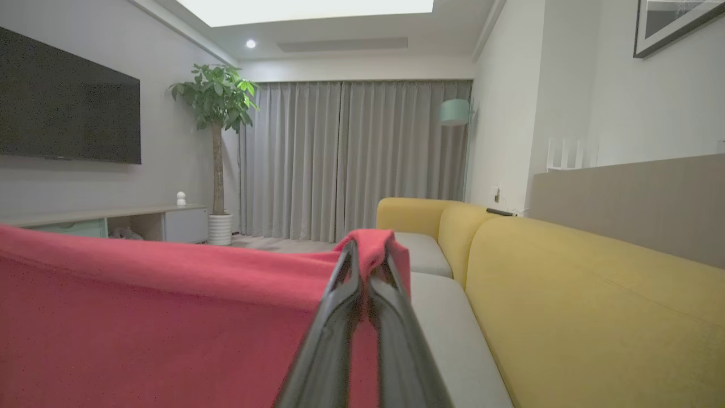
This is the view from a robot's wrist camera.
- Please report the distance between the lens and the surface at (675, 250). Report lengths in m.
= 0.61
- Is it the case that the surface at (610, 120) lies farther from the camera than the surface at (472, 94)? (yes/no)
= No
- Straight-line distance, the surface at (472, 94) to the surface at (675, 250) (m)?
= 2.98
- Can you tell if the surface at (187, 58) is closer to the camera than the surface at (128, 16)? (yes/no)
= No
- Which is more close to camera, the surface at (471, 46) or the surface at (485, 106)?
= surface at (485, 106)
